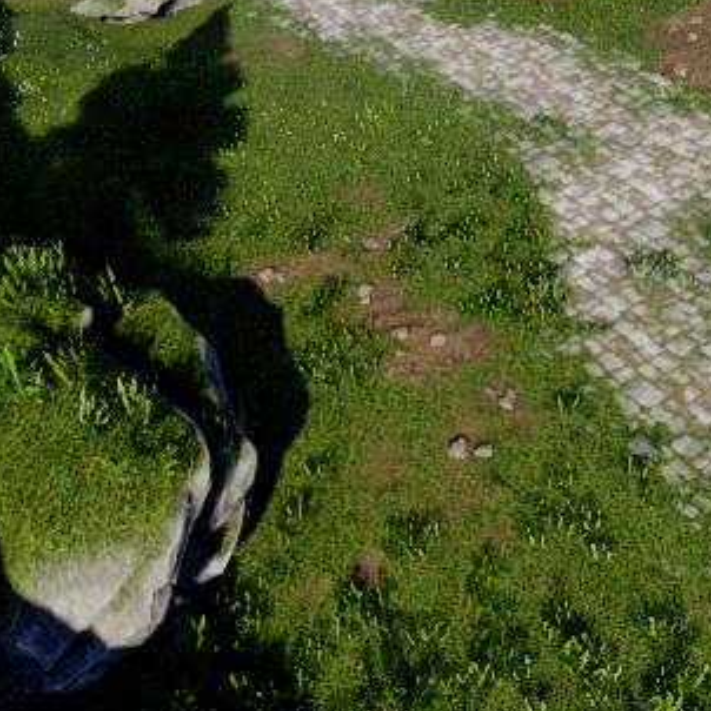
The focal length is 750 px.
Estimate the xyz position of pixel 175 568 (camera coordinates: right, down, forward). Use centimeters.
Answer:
(-189, 223, 743)

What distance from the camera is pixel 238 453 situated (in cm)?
889

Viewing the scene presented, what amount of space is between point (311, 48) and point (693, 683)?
17663mm

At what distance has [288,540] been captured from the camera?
34.2 feet

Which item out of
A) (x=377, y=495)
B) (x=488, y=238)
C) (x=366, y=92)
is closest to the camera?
(x=377, y=495)

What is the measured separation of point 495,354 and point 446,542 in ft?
12.0

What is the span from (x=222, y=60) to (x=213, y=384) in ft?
47.4

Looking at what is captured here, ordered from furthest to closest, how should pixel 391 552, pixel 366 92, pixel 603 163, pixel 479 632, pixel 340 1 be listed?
pixel 340 1 → pixel 366 92 → pixel 603 163 → pixel 391 552 → pixel 479 632

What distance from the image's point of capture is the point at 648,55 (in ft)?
62.1

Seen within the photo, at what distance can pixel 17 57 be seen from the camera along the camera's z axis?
20.5 m

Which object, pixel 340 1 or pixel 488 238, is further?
pixel 340 1

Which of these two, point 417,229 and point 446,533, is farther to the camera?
point 417,229

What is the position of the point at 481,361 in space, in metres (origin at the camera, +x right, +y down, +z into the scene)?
(1.93, 0.20, 12.78)

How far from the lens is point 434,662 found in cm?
920

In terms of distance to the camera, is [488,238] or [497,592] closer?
[497,592]

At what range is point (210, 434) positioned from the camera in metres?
8.69

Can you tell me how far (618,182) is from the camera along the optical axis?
51.8 ft

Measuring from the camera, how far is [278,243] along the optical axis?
15.5 meters

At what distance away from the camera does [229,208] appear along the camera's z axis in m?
16.5

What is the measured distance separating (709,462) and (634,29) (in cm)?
1239

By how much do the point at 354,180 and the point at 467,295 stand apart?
4068 mm

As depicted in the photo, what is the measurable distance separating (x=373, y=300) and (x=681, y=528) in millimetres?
6268

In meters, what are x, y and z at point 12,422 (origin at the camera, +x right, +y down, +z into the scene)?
(-3.78, 0.74, 7.78)
